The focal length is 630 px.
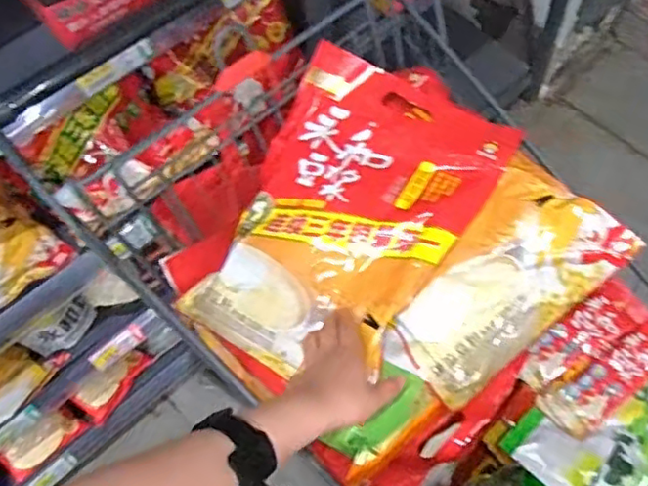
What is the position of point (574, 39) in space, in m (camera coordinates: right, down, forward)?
(0.689, -0.557, 1.682)

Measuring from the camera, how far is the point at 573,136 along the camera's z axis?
1.74 metres

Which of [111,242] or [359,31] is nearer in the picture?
[359,31]

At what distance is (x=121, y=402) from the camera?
135.1 cm

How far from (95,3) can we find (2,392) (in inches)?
27.90

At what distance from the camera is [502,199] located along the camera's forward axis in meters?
0.67

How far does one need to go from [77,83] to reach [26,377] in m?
0.61

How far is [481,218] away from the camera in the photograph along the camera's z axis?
0.67 meters

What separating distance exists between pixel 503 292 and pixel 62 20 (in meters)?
0.55

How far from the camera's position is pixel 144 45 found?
713mm

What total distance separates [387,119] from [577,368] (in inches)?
13.85

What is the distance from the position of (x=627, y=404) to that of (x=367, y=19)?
51.8 centimetres

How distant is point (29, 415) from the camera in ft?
3.67

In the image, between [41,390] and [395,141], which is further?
[41,390]

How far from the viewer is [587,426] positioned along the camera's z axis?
26.11 inches

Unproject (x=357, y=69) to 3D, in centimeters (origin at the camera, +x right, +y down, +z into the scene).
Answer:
(4.1, -20.4, 73.3)

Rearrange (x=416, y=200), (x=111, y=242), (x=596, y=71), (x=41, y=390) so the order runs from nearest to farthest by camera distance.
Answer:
(x=416, y=200), (x=111, y=242), (x=41, y=390), (x=596, y=71)

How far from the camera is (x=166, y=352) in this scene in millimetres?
1386

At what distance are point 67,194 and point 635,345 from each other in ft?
2.06

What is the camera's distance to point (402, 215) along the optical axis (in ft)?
2.21

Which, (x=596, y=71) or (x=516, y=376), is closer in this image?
(x=516, y=376)

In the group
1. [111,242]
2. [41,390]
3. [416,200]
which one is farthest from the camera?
[41,390]

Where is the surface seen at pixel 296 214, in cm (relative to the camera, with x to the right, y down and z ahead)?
(-2.8, -3.2, 69.5)
